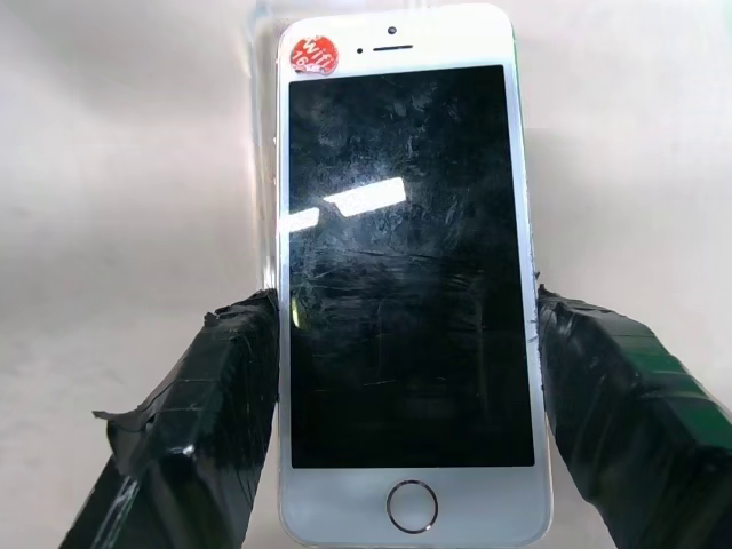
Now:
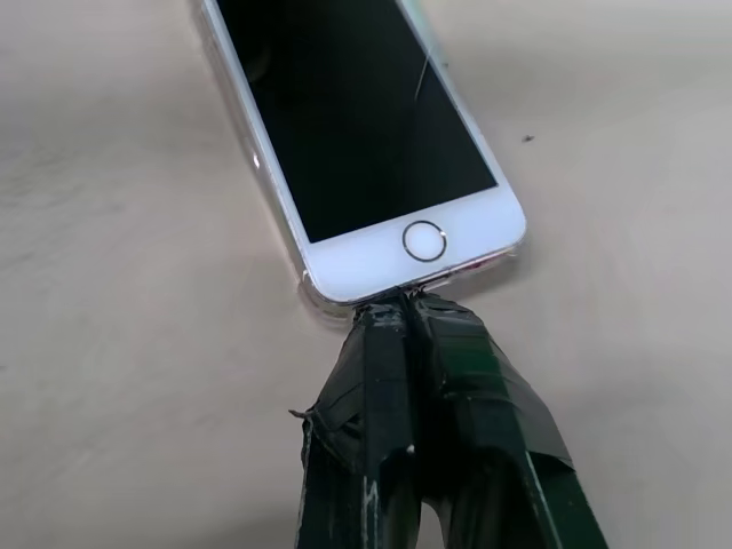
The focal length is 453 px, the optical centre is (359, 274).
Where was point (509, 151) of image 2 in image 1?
hidden
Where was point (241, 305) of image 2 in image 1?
hidden
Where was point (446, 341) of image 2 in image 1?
on the gripper
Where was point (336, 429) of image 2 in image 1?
on the gripper
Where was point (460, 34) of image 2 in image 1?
hidden
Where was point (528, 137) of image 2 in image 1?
hidden
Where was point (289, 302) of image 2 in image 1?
hidden
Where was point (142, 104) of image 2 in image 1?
[134, 238]
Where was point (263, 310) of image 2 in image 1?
hidden
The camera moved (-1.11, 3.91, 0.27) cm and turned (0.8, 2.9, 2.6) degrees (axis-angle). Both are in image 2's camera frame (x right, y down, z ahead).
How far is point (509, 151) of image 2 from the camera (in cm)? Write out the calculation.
Match in image 1: hidden, so can't triangulate
Estimated depth ≈ 12.9 cm
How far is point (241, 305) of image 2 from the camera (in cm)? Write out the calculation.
Match in image 1: hidden, so can't triangulate
Estimated depth ≈ 10.5 cm
